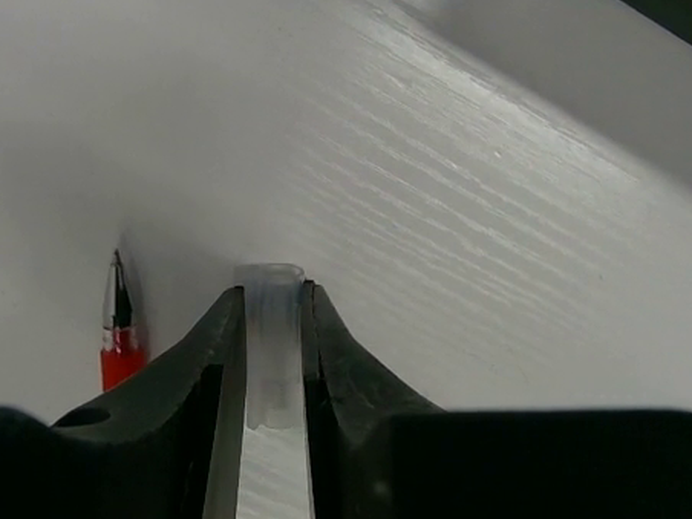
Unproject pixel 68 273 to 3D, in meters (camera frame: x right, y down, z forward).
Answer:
(-0.069, 0.003, 0.145)

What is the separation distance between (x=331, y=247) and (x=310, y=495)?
0.071 m

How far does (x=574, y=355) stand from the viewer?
0.549ft

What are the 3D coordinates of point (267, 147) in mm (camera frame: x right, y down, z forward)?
(-19, -27, 143)

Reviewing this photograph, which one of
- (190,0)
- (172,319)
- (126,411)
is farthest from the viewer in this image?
(172,319)

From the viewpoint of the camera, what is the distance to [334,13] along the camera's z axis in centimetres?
13.6

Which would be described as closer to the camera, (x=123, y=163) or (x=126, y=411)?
(x=126, y=411)

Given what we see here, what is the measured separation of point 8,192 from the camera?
138 millimetres

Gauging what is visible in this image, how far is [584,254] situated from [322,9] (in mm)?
90

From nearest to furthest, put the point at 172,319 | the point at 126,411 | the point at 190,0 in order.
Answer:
the point at 126,411 < the point at 190,0 < the point at 172,319

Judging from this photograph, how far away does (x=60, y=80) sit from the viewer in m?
0.133

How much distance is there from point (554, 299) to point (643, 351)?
0.098 feet

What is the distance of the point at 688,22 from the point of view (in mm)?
131

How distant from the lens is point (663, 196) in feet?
0.517

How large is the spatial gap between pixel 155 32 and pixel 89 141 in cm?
3.0

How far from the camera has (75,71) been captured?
0.133m

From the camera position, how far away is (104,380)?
0.484ft

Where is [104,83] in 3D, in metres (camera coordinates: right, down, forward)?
(-0.056, -0.041, 0.134)

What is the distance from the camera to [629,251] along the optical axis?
161 mm

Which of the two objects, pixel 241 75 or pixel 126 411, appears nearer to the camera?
pixel 126 411

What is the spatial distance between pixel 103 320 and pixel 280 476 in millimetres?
64

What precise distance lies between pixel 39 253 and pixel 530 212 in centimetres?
12.2

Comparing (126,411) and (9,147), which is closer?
(126,411)
